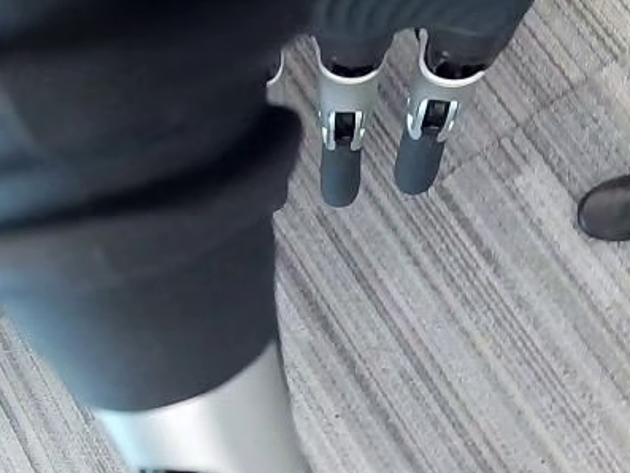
Question: Could you check which is nearer to the camera, the point at x=137, y=461 or the point at x=507, y=470?
[A] the point at x=137, y=461 [B] the point at x=507, y=470
Answer: A

Question: Does the point at x=573, y=289 lie beyond 100 cm of the camera?
[A] No [B] Yes
Answer: A

Question: Quick one: the point at x=380, y=46 nearer the lens than the point at x=478, y=96?
[A] Yes [B] No
Answer: A

Question: Using depth, how far is the point at x=478, y=96 from the point at x=137, y=461?
[A] 58.7 cm [B] 216.4 cm [C] 112.7 cm [D] 415.6 cm
Answer: A

